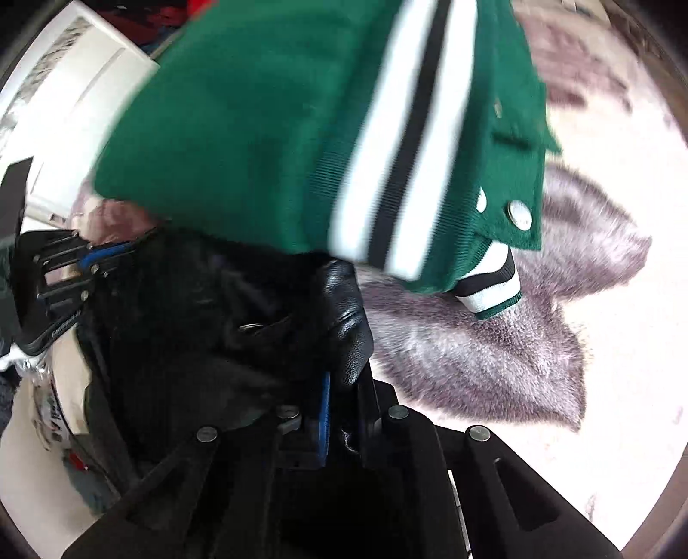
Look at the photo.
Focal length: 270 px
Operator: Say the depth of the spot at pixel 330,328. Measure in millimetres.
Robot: 106 millimetres.
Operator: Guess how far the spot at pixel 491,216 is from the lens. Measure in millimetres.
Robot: 91 millimetres or so.
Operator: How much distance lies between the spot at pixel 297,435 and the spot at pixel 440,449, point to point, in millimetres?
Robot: It comes to 43 millimetres.
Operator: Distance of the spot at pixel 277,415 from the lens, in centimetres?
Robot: About 7.6 centimetres.
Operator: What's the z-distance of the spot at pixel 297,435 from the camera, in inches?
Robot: The depth is 2.8 inches.
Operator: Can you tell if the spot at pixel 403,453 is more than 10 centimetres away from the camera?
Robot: no
